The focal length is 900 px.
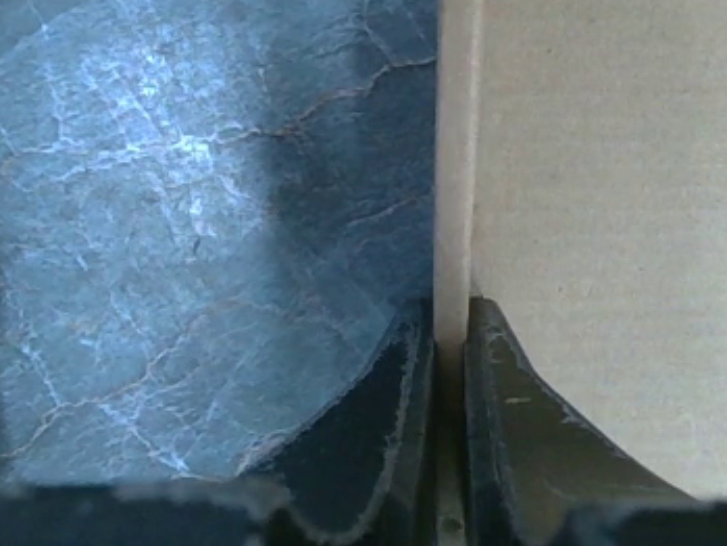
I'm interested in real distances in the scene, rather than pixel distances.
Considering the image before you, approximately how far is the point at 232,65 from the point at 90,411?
63 millimetres

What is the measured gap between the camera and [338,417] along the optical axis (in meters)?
0.098

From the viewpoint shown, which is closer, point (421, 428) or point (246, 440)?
point (421, 428)

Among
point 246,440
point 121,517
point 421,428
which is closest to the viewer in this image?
point 121,517

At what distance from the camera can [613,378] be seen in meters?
0.155

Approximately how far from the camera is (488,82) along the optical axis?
13.9cm

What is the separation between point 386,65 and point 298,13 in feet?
0.051

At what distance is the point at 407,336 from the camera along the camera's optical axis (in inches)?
4.98

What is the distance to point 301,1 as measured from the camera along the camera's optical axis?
13.7 cm

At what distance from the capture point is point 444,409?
0.107m

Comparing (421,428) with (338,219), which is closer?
(421,428)

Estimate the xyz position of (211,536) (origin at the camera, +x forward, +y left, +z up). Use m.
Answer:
(0.034, 0.005, -0.010)

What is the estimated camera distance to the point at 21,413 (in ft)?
0.517

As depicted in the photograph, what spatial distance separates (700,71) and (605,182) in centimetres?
2.4

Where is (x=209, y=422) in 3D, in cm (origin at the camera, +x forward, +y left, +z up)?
(15.9, 2.6, -2.5)

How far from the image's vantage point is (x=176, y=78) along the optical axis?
14.1 cm

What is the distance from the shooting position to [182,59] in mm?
140

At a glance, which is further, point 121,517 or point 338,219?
point 338,219

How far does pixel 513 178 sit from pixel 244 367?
55 mm

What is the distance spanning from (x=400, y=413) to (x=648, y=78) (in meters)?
0.074

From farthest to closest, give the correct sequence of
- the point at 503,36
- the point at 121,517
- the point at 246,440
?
the point at 246,440
the point at 503,36
the point at 121,517

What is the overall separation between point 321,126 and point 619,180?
0.049 m

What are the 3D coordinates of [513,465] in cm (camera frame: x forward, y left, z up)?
(8.2, -1.4, -1.7)
